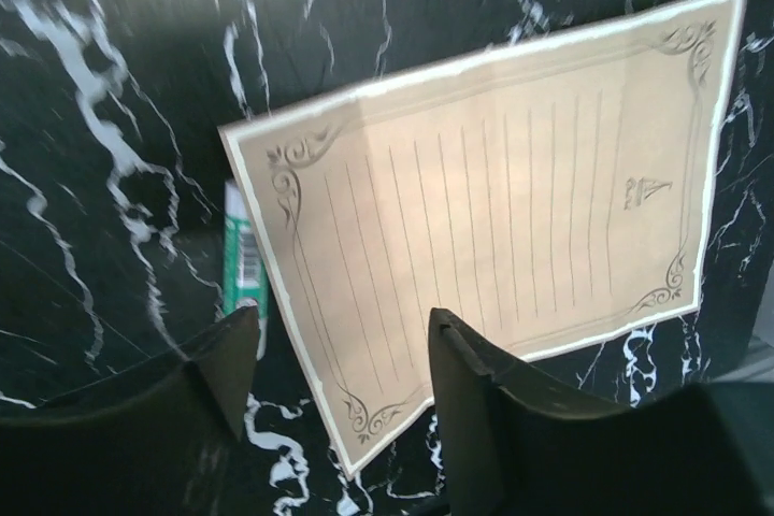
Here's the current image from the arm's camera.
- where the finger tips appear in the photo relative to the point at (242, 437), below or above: above
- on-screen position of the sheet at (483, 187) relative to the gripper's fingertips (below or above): above
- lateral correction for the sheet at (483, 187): right
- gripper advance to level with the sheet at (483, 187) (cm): 9.9
